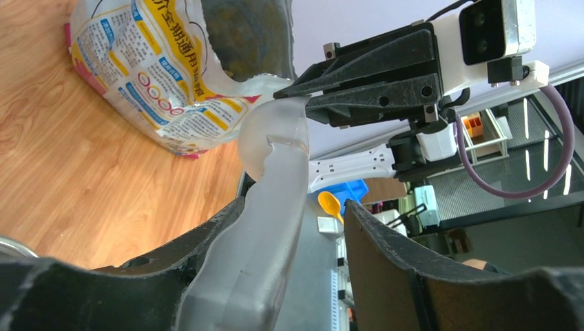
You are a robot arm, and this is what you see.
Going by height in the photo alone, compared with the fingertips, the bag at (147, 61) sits higher.
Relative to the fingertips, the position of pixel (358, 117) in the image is higher.
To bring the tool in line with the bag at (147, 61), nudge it left.
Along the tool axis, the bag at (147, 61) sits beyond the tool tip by 237mm.
